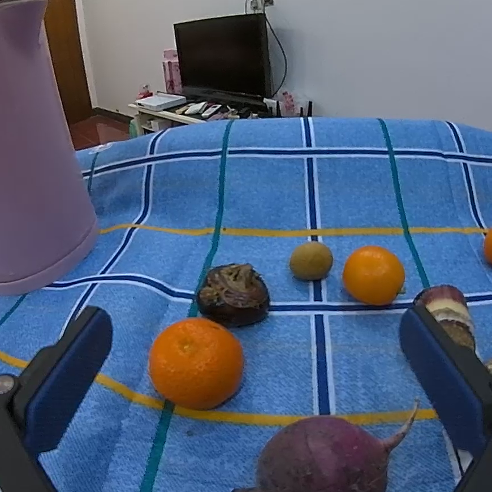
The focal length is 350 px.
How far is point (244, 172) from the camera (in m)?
0.312
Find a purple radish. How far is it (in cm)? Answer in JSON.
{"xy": [321, 474], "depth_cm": 8.6}
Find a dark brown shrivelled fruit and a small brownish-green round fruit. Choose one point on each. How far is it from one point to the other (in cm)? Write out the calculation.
Dark brown shrivelled fruit: at (233, 294), depth ≈ 19.7 cm
Small brownish-green round fruit: at (310, 259), depth ≈ 23.0 cm
Gap in the image plane ≈ 5.3 cm
Depth gap = 23.0 - 19.7 = 3.3 cm
Straight-line distance = sqrt(gap in the image plane^2 + depth gap^2) = sqrt(5.3^2 + 3.3^2) = 6.2 cm
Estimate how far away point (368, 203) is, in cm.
28.8
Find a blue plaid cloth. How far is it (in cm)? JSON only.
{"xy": [321, 175], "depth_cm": 30.6}
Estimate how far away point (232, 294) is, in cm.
19.7
